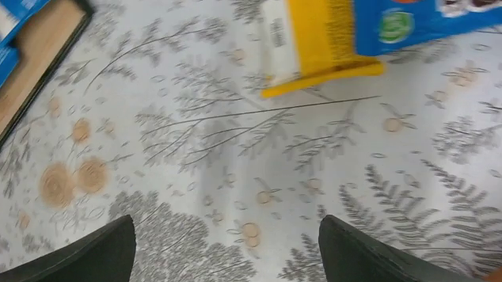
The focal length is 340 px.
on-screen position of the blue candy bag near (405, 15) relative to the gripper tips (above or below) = above
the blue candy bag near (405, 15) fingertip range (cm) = 14.0
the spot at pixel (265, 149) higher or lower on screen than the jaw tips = higher
